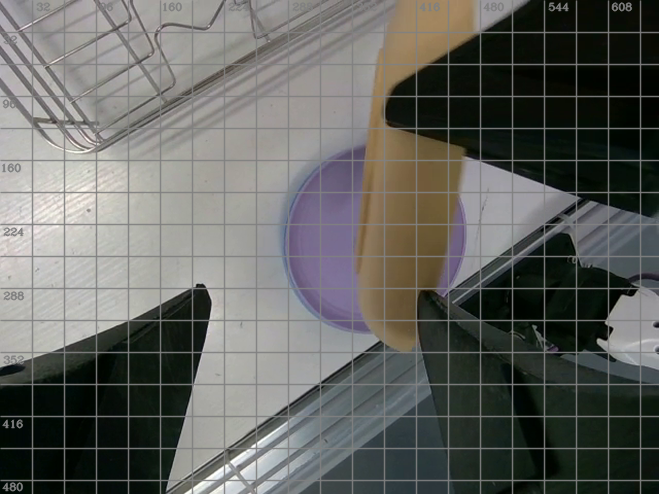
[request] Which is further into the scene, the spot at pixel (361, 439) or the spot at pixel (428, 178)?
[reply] spot at pixel (361, 439)
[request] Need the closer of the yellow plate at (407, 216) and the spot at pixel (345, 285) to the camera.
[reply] yellow plate at (407, 216)
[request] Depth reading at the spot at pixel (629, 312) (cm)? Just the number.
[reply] 36.1
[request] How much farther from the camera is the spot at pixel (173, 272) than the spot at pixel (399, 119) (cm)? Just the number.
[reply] 26.5
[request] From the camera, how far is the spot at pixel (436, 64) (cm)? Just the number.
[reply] 12.5
